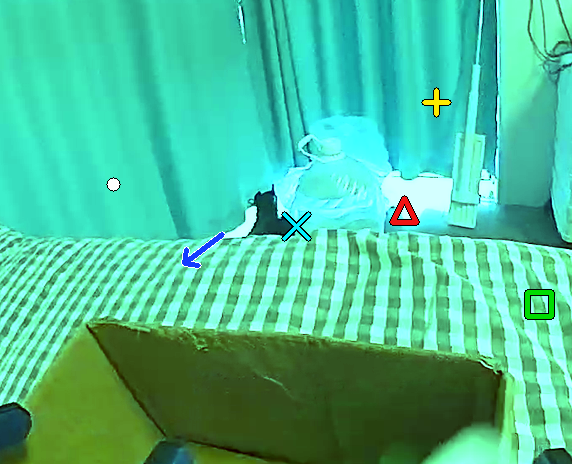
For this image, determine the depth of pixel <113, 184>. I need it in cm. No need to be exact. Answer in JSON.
{"value_cm": 135}
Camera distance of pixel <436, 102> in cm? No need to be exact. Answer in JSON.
{"value_cm": 190}
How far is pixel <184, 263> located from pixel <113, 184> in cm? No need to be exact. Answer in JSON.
{"value_cm": 98}
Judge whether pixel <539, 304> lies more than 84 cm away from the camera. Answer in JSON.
{"value": false}
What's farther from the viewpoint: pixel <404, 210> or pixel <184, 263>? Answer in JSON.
{"value": "pixel <404, 210>"}
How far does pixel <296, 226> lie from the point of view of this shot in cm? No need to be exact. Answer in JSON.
{"value_cm": 153}
